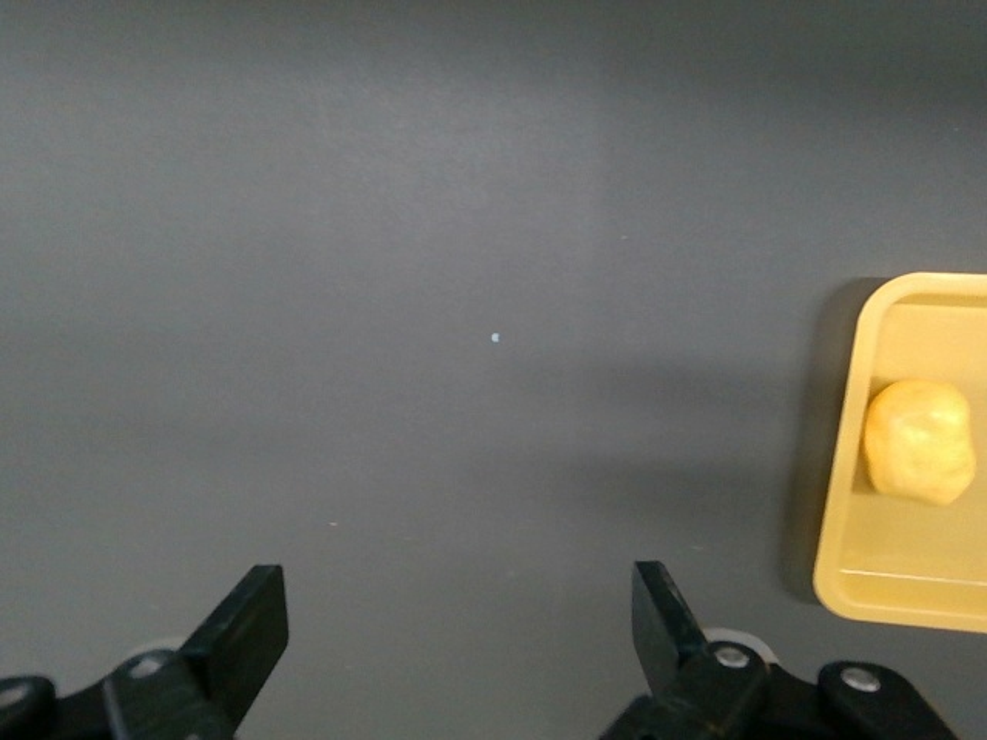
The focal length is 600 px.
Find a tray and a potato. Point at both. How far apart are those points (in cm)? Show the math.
Tray: at (847, 461), depth ~ 42.7 cm
Potato: at (919, 441), depth ~ 39.5 cm
Offset in the image plane ~ 3.5 cm
Depth offset = 42.7 - 39.5 = 3.2 cm
Distance = sqrt(offset in the image plane**2 + depth offset**2) = sqrt(3.5**2 + 3.2**2) = 4.7 cm
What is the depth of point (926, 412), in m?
0.395
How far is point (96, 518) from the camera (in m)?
0.548
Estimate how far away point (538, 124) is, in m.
0.430
